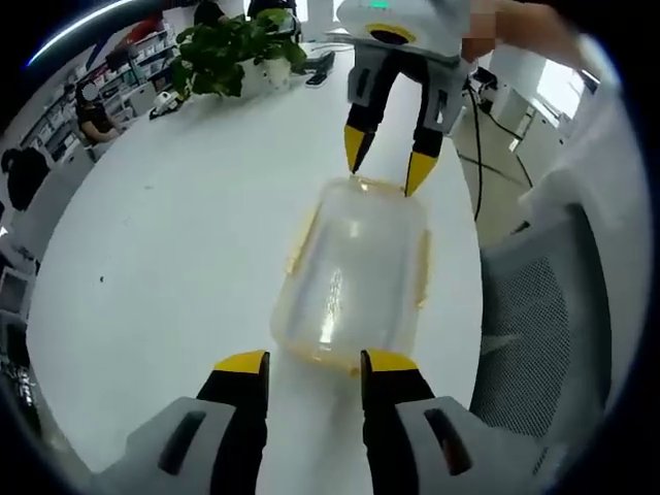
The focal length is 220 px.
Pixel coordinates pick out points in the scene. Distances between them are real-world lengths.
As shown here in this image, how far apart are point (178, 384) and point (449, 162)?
1.797 ft

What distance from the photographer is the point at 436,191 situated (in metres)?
0.31

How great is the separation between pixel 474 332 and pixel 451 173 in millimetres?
271

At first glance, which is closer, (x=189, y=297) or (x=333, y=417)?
(x=333, y=417)

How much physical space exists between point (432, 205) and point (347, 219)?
0.441 feet

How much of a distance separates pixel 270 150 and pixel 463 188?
347 mm

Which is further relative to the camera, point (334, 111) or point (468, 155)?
point (468, 155)

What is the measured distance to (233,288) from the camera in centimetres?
23.6

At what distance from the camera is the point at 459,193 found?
1.009 ft

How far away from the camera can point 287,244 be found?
10.32 inches

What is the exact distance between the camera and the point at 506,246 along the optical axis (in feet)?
0.72

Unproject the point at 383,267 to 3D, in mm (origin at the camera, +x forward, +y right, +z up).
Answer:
(247, 67, -21)

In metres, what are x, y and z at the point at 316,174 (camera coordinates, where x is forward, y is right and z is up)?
(0.320, -0.014, 0.113)

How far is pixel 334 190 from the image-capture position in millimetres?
303

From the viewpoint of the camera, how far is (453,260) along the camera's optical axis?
25.1 centimetres

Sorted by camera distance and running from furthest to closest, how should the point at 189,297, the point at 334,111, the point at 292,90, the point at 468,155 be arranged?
the point at 468,155, the point at 292,90, the point at 334,111, the point at 189,297

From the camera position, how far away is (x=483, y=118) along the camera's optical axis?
6.633ft
